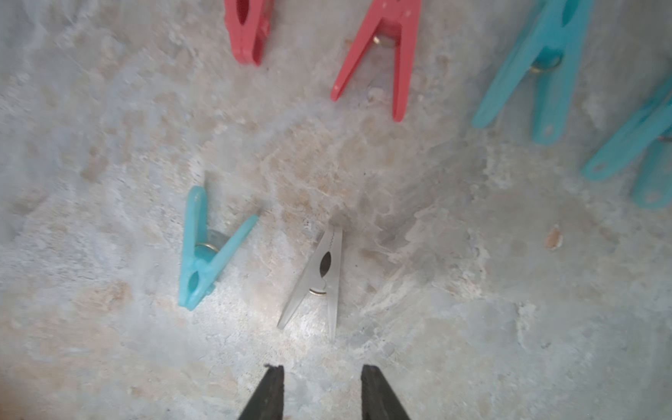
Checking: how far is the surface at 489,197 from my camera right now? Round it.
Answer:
0.12 m
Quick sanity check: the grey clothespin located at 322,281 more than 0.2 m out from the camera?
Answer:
Nope
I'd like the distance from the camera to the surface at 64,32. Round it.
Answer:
0.11 m
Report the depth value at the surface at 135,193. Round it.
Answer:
0.12 m
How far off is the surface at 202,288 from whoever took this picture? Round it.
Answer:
0.12 m
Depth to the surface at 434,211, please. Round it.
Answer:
0.12 m
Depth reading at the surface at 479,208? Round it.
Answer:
0.12 m
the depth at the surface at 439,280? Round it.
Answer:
0.13 m
